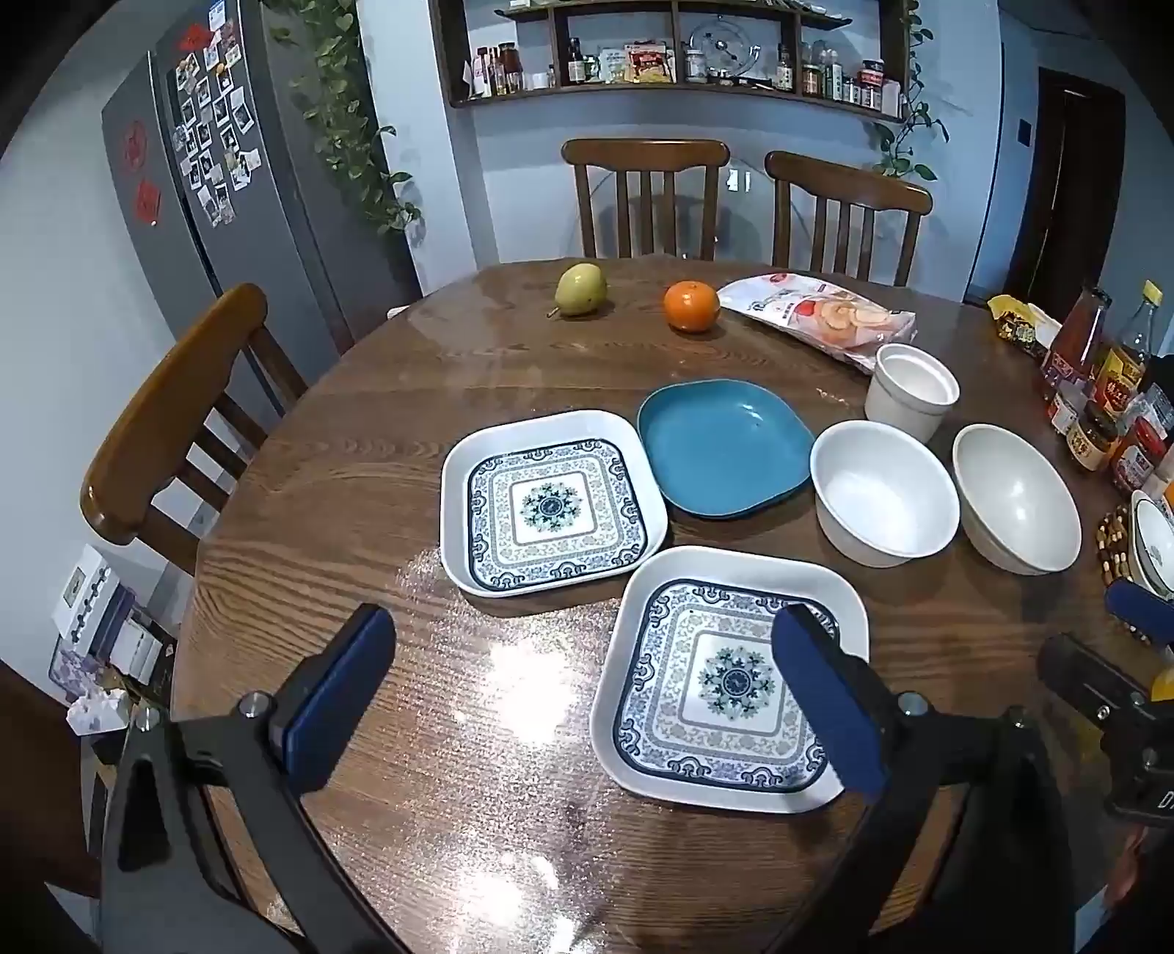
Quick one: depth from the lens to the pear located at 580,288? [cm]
47 cm.
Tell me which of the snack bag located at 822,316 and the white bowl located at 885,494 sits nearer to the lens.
The white bowl.
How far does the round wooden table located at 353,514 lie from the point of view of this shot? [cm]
33 cm.
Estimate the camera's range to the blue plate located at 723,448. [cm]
34 cm.
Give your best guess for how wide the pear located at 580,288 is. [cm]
6 cm.
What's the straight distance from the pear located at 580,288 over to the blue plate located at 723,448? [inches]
10 in.
